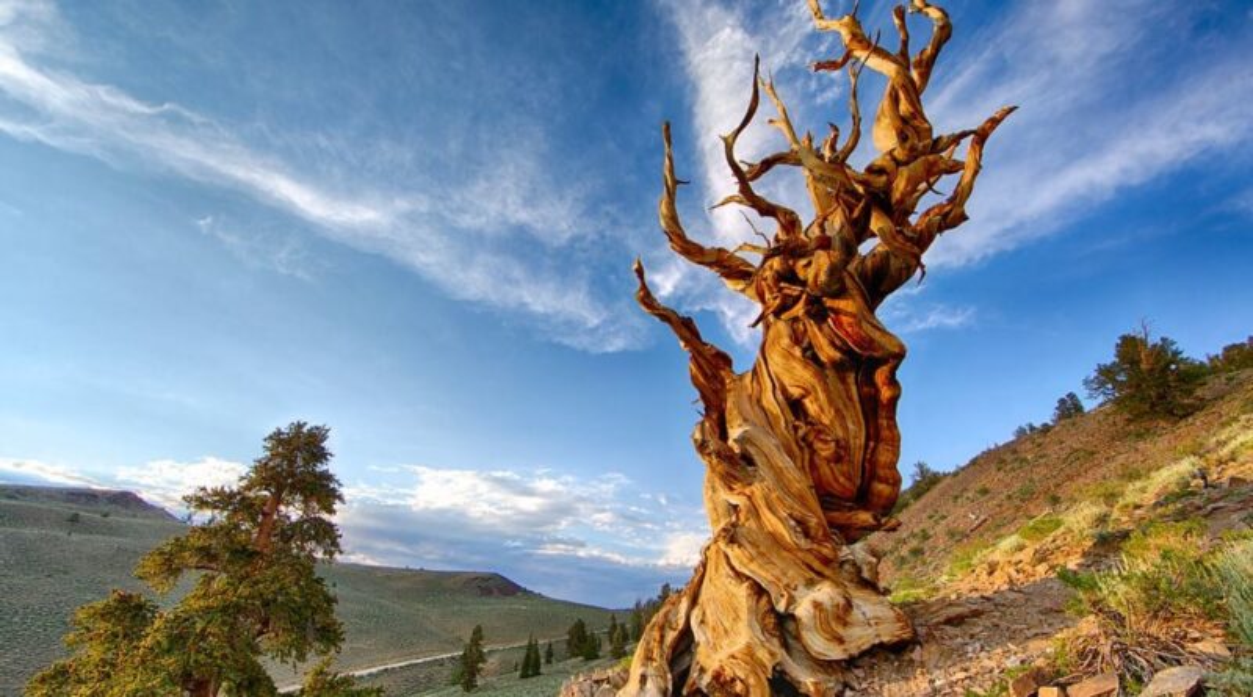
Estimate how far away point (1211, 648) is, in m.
3.085
